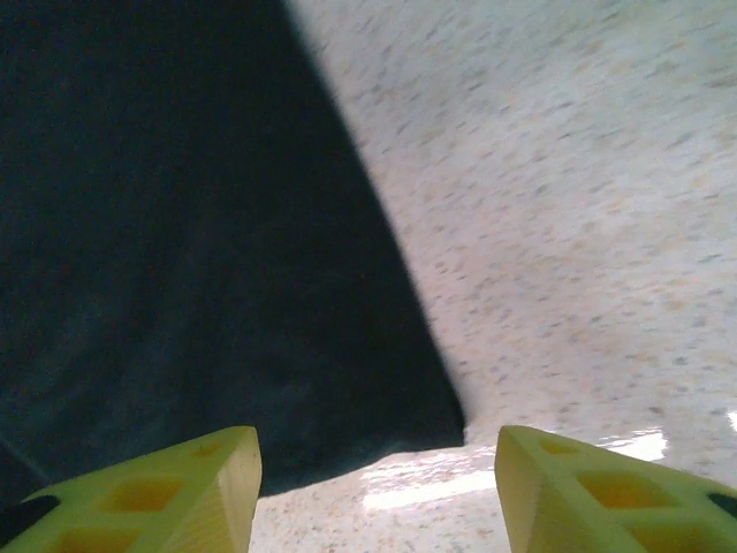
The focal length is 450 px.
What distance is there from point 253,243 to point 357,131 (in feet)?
0.27

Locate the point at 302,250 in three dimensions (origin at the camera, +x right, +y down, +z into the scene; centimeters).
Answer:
(-3.5, -1.6, 23.2)

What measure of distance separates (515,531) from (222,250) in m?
0.21

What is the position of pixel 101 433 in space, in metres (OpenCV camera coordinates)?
(-0.185, 0.105, 0.308)

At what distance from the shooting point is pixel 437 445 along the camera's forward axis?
220mm

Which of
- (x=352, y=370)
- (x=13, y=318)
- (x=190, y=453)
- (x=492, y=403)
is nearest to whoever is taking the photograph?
(x=190, y=453)

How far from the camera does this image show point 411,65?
19.9 cm

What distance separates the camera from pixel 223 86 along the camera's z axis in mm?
234

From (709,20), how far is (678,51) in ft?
0.04

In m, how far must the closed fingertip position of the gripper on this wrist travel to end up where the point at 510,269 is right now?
0.13

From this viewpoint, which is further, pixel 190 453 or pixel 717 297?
pixel 717 297

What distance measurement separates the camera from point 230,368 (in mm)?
259

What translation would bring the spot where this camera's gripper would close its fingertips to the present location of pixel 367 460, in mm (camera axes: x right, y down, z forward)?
(-3, 59, 142)

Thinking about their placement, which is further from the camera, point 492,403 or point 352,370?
point 352,370

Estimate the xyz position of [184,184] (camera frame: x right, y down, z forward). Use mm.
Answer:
(-104, -54, 253)

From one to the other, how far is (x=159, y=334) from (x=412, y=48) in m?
0.22

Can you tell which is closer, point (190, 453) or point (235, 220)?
point (190, 453)

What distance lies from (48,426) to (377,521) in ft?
0.84

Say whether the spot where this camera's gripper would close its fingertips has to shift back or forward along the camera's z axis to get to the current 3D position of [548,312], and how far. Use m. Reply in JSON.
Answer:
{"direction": "forward", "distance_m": 0.100}

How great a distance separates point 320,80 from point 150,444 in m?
0.25

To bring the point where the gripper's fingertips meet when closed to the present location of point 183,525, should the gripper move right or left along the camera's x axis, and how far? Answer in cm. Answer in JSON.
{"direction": "left", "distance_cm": 2.6}

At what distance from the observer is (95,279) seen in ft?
0.95

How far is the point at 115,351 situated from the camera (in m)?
0.29

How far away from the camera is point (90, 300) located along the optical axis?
0.30 meters

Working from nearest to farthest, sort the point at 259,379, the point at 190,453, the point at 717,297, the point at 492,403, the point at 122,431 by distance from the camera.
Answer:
the point at 190,453, the point at 717,297, the point at 492,403, the point at 259,379, the point at 122,431

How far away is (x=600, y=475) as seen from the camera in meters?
0.07

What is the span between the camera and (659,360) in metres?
0.18
